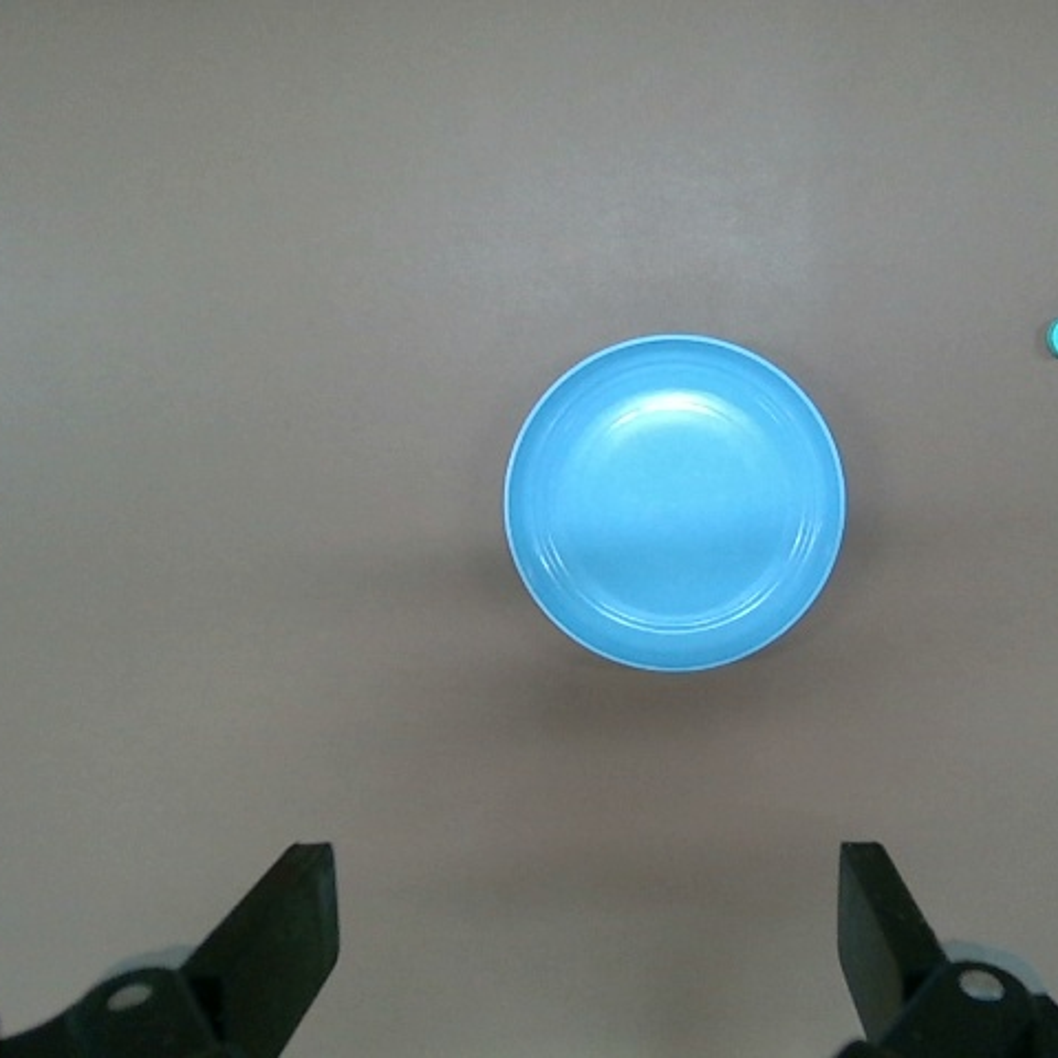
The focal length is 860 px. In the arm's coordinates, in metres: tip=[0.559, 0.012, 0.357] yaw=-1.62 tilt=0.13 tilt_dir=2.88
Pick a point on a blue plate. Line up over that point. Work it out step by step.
Blue plate: at (673, 483)
Going straight down, the gripper lands at: (642, 513)
Error right in the image ≈ 0.018 m
Error up in the image ≈ 0.018 m
Image right, in the arm's axes = (cos(yaw), sin(yaw)) = (cos(-1.62), sin(-1.62)) = (-0.049, -0.999)
Image up, in the arm's axes = (-sin(yaw), cos(yaw)) = (0.999, -0.049)
Move = error right × image right + error up × image up = 0.018 × (-0.049, -0.999) + 0.018 × (0.999, -0.049) = (0.017, -0.019) m
Target = tip + move = (0.559, 0.012) + (0.017, -0.019) = (0.576, -0.007) m
Distance to move = √(0.017² + (-0.019)²) = 0.025 m
Lined up to begin with (within 0.02 m)? 0.025 ≥ 0.02, so no
